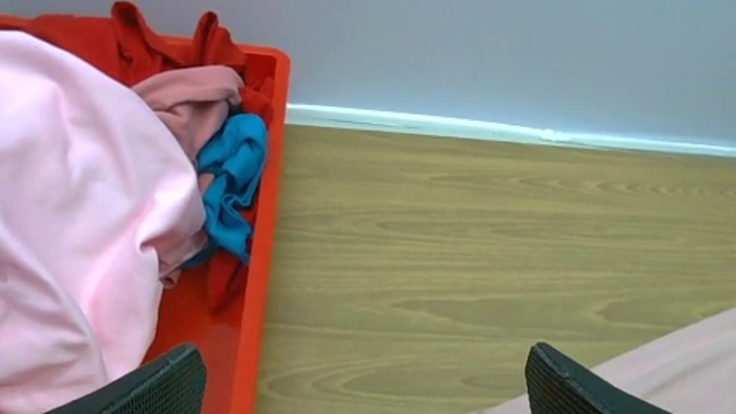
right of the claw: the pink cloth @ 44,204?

no

